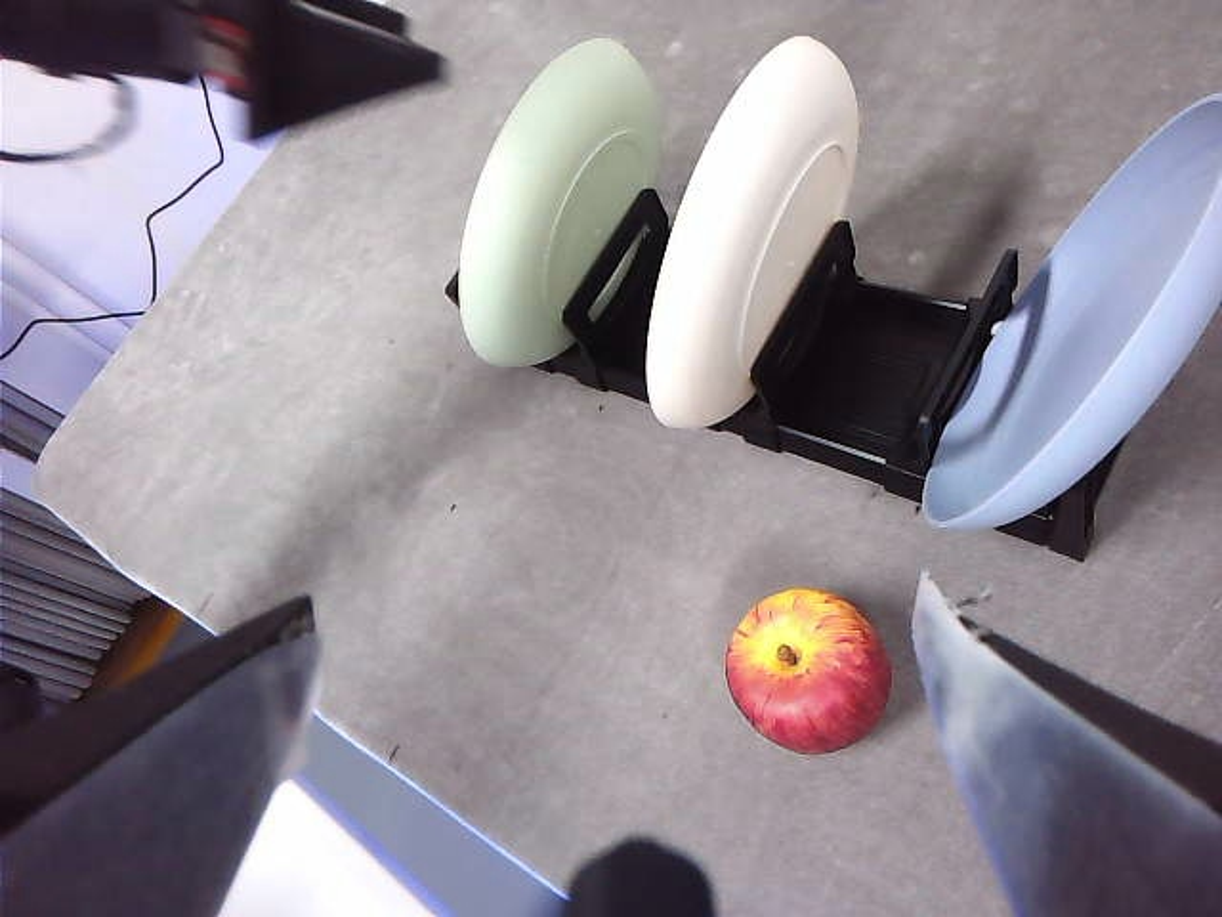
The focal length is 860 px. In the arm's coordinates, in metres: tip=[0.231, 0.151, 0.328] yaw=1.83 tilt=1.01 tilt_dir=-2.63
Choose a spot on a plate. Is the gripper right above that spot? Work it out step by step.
Plate: at (554, 199)
Where the gripper would land: (881, 897)
Gap right in the image ≈ -0.097 m
Gap up in the image ≈ 0.308 m
Image right, in the arm's axes = (cos(yaw), sin(yaw)) = (cos(1.83), sin(1.83)) = (-0.256, 0.967)
Image up, in the arm's axes = (-sin(yaw), cos(yaw)) = (-0.967, -0.256)
Move = gap right × image right + gap up × image up = -0.097 × (-0.256, 0.967) + 0.308 × (-0.967, -0.256) = (-0.273, -0.173) m
Goal = tip + move = (0.231, 0.151) + (-0.273, -0.173) = (-0.042, -0.022) m
Length of the move = √((-0.273)² + (-0.173)²) = 0.323 m
Lined up (within 0.02 m)? 0.323 ≥ 0.02, so no
